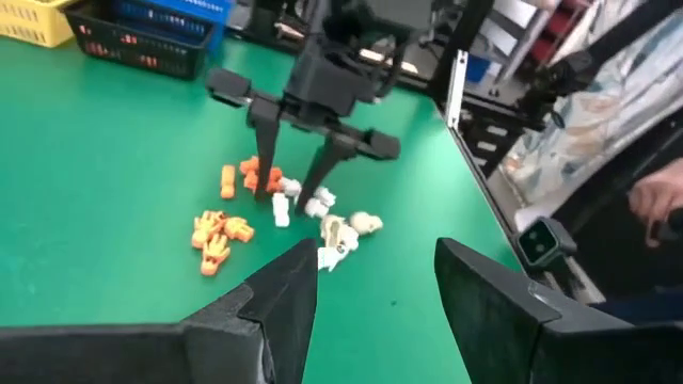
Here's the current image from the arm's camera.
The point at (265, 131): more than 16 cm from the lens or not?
yes
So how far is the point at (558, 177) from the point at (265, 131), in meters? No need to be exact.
approximately 2.19 m
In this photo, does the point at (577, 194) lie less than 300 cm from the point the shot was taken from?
yes
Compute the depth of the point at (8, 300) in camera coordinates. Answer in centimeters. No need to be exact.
approximately 21 cm
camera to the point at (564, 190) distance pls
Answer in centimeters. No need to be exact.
approximately 204 cm
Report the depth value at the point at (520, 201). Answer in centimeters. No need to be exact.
approximately 226 cm
